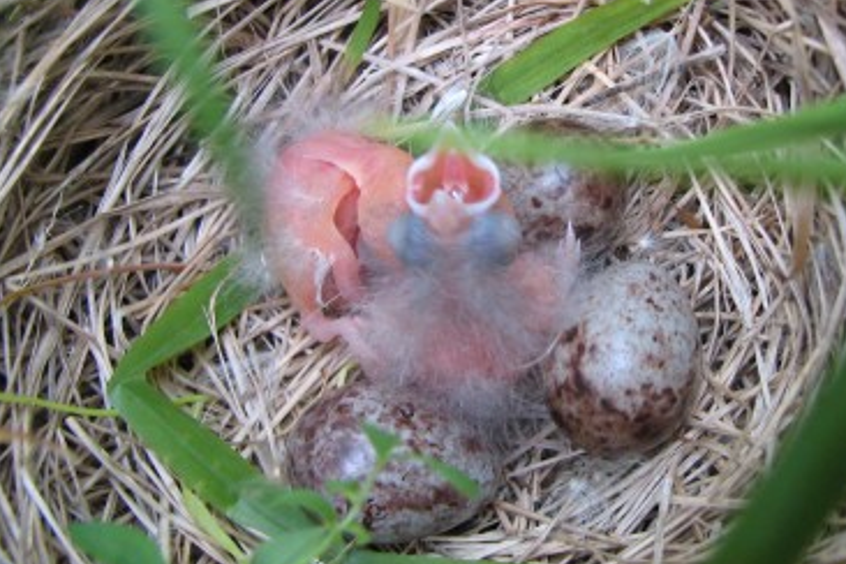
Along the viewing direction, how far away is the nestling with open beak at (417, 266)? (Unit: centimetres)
14.3 cm.
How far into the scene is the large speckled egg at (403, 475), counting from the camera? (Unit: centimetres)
13.4 cm.
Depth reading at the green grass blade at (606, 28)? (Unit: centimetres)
14.9 cm.
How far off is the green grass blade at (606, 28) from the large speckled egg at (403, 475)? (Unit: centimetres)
4.7 cm.
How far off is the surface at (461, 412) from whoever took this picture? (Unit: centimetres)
14.2 cm.
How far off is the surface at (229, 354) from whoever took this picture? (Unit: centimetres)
15.0 cm.
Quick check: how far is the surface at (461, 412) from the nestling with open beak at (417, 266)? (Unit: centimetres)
1.4 cm.
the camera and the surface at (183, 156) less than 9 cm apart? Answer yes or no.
No.
